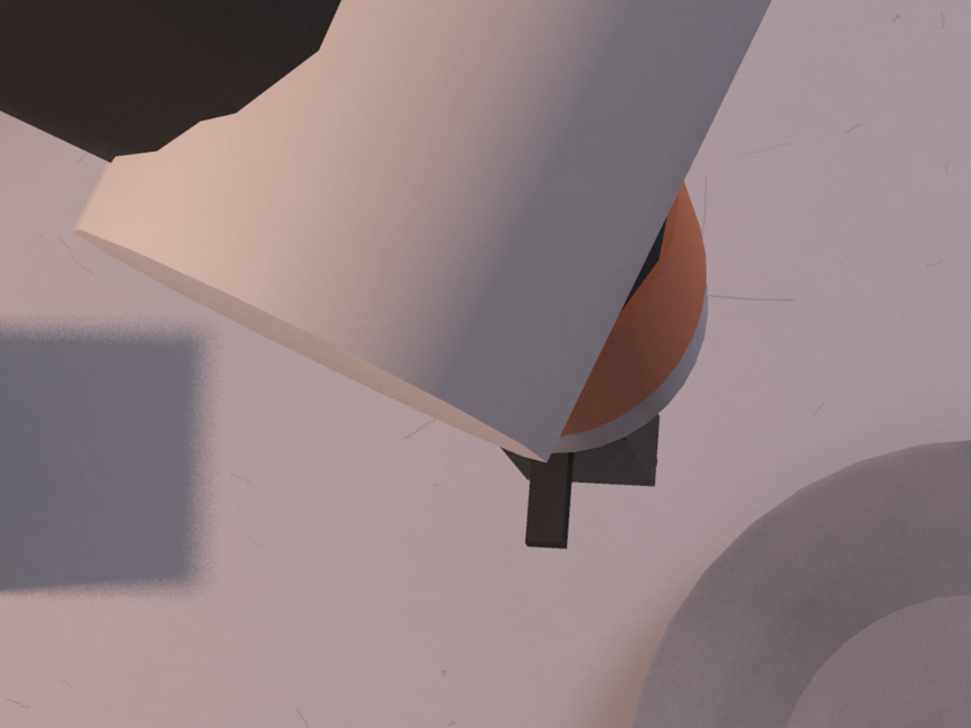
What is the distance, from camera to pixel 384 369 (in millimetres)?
499

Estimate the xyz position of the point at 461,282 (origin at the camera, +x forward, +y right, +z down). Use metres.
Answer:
(0.502, -0.004, -0.013)

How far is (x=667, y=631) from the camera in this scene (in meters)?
0.97

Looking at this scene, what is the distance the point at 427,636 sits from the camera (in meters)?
0.99

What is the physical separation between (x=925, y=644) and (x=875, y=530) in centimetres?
4.1

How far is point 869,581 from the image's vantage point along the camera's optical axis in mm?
983

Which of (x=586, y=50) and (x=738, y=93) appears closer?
(x=586, y=50)

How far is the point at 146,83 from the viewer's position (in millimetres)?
503

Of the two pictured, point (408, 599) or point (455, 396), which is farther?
point (408, 599)

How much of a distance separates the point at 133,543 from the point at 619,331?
41.3cm

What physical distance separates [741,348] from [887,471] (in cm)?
6.3

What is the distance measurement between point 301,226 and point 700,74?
2.96 inches

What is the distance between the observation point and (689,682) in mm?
972

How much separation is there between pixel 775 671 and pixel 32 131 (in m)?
0.29

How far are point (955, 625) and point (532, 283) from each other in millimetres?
507

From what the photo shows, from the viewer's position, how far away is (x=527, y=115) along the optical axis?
503 millimetres

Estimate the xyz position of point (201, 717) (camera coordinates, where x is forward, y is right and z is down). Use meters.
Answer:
(0.988, -0.090, 0.112)

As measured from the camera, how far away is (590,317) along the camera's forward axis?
20.62 inches

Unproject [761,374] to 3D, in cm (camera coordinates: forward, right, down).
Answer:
(99.6, 8.8, 0.3)

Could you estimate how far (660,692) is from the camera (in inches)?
38.13
